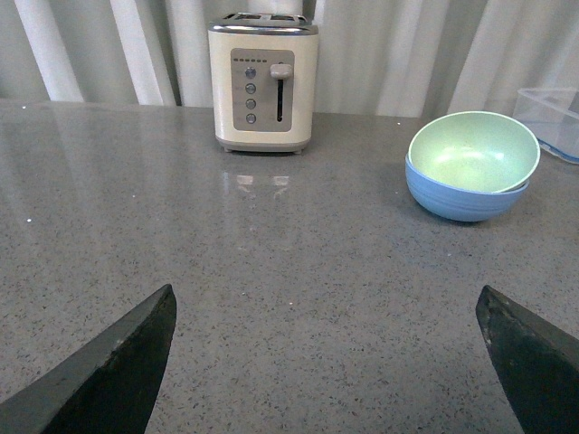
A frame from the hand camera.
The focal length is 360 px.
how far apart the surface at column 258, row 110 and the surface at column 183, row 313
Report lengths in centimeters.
They're about 33 cm apart.

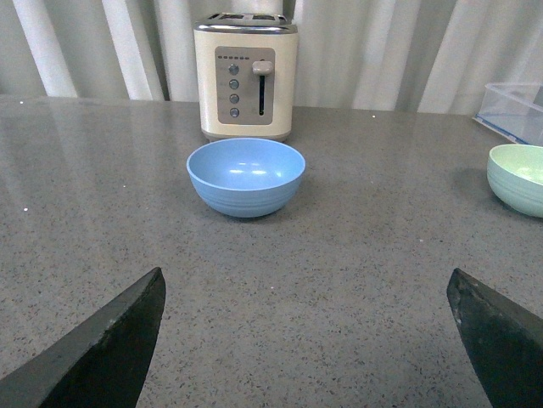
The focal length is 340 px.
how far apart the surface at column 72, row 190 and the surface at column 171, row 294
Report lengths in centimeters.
They're about 24 cm apart.

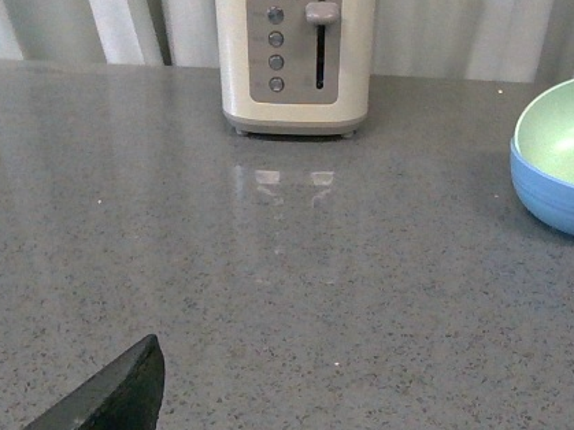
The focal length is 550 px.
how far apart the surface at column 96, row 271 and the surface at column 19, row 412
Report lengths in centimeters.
They're about 12 cm apart.

